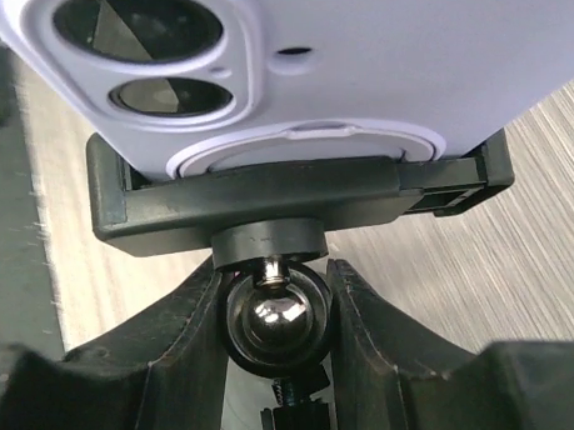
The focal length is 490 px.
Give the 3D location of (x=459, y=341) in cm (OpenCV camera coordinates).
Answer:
(9.6, 7.1, 27.2)

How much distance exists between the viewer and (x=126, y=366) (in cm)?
6.6

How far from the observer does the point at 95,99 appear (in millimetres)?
66

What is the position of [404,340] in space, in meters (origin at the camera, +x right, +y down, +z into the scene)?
(0.020, 0.021, 0.083)

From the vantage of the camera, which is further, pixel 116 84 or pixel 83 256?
pixel 83 256

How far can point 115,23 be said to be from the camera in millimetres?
52

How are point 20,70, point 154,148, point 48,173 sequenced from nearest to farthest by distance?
point 154,148 → point 48,173 → point 20,70

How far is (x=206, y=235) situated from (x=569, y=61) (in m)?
0.079

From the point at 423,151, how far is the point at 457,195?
0.021m

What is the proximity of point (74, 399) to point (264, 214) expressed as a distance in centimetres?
6.3

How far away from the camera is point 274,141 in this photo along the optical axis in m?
0.088

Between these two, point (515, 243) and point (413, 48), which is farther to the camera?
point (515, 243)

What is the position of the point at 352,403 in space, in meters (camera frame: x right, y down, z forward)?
(0.013, 0.038, 0.098)

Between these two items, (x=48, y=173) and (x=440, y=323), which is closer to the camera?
(x=440, y=323)

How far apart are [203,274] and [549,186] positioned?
0.821 feet

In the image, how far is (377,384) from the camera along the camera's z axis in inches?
2.81

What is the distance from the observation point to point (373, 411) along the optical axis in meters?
0.075

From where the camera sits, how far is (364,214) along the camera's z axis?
117 mm

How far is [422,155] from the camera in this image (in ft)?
0.338

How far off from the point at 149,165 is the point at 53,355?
245 millimetres

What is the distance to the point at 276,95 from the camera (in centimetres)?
7.1

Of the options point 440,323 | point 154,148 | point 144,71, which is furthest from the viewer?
point 440,323
